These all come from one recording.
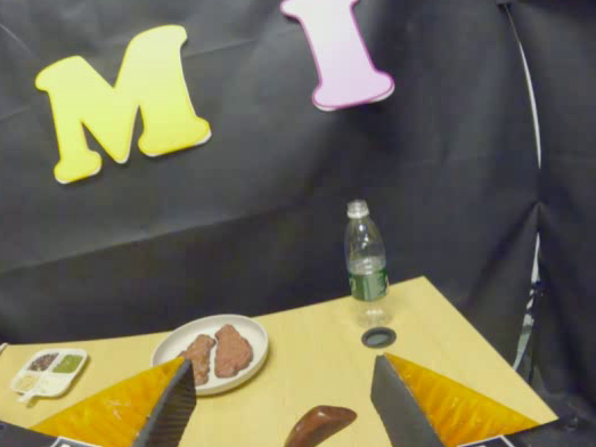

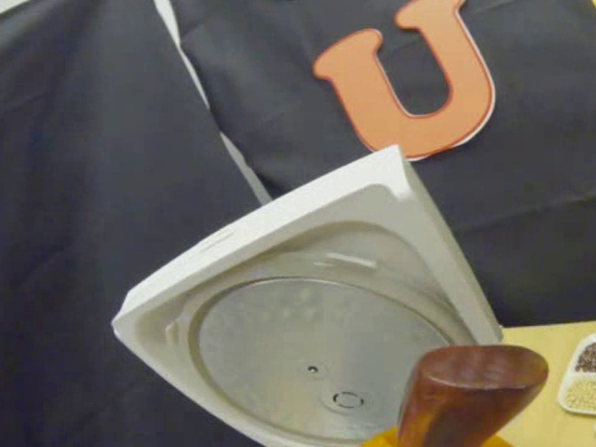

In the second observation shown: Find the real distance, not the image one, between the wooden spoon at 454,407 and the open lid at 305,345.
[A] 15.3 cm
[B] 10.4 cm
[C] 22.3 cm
[A] 15.3 cm
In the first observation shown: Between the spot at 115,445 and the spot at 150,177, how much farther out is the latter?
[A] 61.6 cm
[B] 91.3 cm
[A] 61.6 cm
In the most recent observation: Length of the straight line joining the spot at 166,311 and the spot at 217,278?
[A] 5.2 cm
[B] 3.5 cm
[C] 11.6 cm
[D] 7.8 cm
[A] 5.2 cm
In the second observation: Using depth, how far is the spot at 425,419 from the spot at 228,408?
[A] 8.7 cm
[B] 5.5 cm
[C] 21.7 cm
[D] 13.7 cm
[C] 21.7 cm
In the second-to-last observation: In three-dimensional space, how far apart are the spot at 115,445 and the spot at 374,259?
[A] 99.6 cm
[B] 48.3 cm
[B] 48.3 cm
